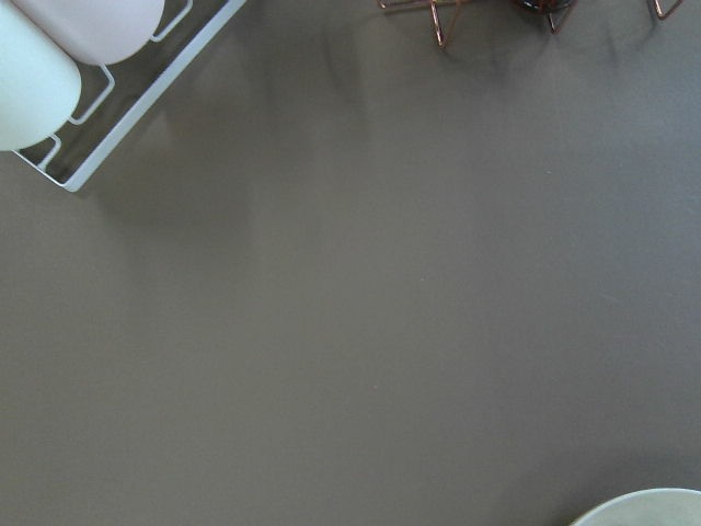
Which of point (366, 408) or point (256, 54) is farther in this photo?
point (256, 54)

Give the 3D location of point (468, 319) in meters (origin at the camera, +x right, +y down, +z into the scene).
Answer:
(0.083, 0.038, 0.360)

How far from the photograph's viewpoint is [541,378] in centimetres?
35.3

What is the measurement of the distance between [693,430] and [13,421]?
466 millimetres

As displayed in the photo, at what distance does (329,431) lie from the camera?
346 mm

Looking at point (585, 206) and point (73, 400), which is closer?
point (73, 400)

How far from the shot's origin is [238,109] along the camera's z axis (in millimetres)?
389

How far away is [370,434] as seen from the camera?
1.135ft

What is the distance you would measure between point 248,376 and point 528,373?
0.637 ft

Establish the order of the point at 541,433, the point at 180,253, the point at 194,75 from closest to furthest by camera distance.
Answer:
the point at 541,433
the point at 180,253
the point at 194,75

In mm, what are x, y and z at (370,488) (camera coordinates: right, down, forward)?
(13, 148, 340)

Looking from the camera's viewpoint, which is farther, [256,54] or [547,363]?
[256,54]

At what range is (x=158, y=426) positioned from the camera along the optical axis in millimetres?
347

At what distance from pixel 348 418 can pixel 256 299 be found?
0.342 feet

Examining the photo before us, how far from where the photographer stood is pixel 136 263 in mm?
367

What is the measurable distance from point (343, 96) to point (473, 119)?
0.101 metres

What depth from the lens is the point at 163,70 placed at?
0.391m

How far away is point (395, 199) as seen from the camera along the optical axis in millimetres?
376

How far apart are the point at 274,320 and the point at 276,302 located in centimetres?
1.2

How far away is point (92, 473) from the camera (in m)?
0.341

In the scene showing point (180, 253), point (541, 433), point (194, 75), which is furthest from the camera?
point (194, 75)

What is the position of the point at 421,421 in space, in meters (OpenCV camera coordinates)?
(0.048, 0.106, 0.347)

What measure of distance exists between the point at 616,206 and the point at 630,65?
117 millimetres
